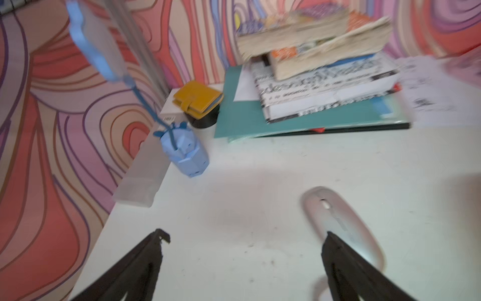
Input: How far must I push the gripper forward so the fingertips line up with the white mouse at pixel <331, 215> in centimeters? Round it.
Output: 11 cm in the pointing direction.
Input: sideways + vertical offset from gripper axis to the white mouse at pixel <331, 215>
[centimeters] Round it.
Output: Move the gripper 13 cm right and 10 cm down.
